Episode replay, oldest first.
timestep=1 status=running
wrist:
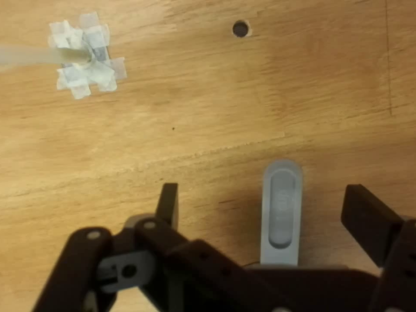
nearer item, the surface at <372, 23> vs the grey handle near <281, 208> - the grey handle near <281, 208>
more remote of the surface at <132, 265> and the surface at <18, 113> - the surface at <18, 113>
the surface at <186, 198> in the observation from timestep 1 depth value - 22.6 centimeters
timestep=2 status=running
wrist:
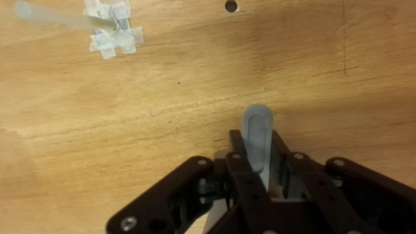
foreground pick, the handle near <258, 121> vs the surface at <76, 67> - the handle near <258, 121>
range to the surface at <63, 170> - 25.0 centimeters
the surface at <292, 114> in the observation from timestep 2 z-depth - 20.4 centimeters
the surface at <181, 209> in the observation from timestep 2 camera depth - 10.0 centimeters
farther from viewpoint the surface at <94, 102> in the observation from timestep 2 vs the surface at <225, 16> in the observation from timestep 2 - the surface at <94, 102> in the observation from timestep 2
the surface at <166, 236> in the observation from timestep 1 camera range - 10.9 centimeters
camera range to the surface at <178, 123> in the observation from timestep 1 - 21.0 centimeters
